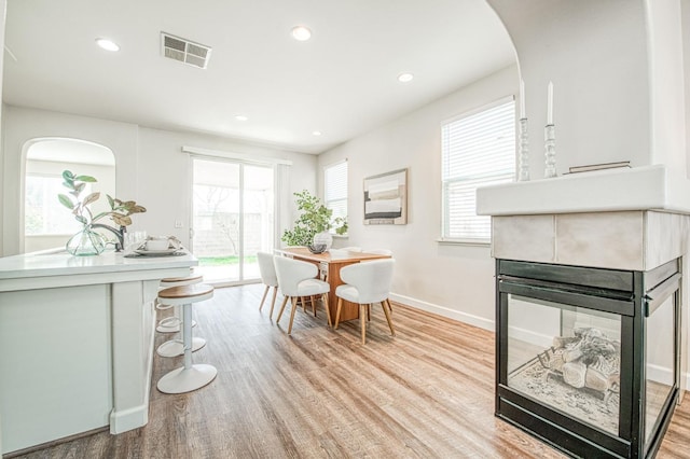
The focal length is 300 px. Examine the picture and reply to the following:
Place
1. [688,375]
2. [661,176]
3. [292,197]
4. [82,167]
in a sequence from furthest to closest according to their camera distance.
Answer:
[82,167]
[292,197]
[688,375]
[661,176]

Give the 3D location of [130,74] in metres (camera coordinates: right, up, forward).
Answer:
(-2.28, 1.65, 3.17)

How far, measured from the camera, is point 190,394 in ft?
6.57

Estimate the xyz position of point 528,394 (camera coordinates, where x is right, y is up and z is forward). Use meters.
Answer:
(0.97, -0.88, 1.58)

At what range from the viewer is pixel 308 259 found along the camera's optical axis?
3.55m

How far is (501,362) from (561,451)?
43 centimetres

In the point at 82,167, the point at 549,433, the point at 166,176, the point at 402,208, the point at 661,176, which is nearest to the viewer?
the point at 661,176

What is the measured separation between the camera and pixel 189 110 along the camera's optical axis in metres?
4.14

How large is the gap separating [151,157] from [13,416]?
430 cm

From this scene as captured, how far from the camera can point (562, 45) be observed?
1.68m

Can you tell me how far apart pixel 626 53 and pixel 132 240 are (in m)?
3.80

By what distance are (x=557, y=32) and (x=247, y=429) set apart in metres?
2.84

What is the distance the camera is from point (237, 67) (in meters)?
3.02

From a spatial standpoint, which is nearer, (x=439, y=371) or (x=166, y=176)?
(x=439, y=371)

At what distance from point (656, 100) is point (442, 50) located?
1.73 meters

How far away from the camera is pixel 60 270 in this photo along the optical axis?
148cm

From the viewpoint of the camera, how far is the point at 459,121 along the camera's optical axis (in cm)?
346

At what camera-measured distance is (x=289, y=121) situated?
14.9 feet

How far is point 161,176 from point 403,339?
182 inches

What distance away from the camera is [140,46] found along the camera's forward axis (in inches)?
105

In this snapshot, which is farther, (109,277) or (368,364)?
(368,364)

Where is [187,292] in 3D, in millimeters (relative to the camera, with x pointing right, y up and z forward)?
(-1183, -472, 2225)
